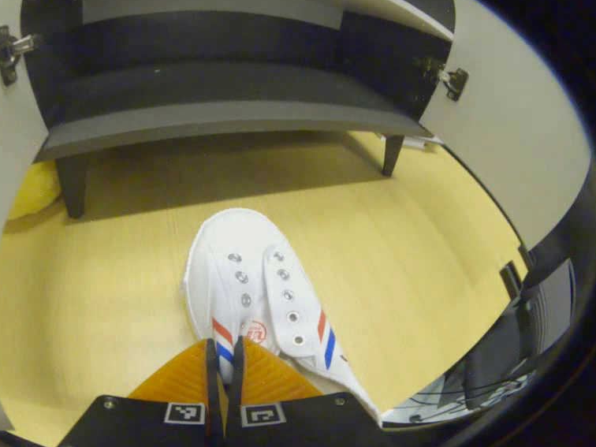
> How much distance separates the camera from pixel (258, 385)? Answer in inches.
3.2 in
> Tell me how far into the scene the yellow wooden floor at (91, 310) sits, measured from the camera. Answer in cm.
14.1 cm
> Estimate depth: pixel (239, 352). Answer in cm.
10.8 cm
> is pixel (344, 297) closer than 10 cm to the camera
nope
